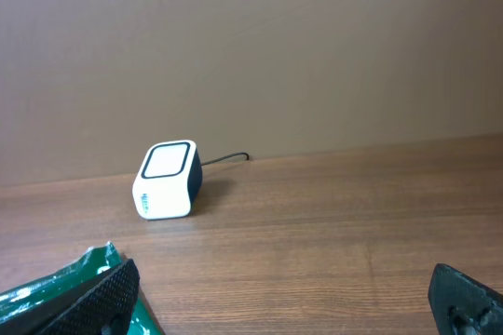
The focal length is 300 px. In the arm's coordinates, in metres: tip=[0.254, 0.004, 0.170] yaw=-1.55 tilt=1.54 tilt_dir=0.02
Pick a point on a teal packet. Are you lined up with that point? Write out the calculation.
Teal packet: pixel (27, 296)
Spot straight below the gripper: below the image
Offset right in the image: about -0.313 m
Offset up in the image: about 0.167 m
Image right, in the arm's axes = (cos(yaw), sin(yaw)) = (cos(-1.55), sin(-1.55)) = (0.021, -1.000)
Image up, in the arm's axes = (-sin(yaw), cos(yaw)) = (1.000, 0.021)
Move = offset right * image right + offset up * image up = -0.313 * (0.021, -1.000) + 0.167 * (1.000, 0.021) = (0.160, 0.317) m
New position = tip + move = (0.254, 0.004) + (0.160, 0.317) = (0.414, 0.321) m
Distance to move = sqrt(0.160^2 + 0.317^2) = 0.355 m
Lined up (within 0.02 m)? 0.355 >= 0.02, so no
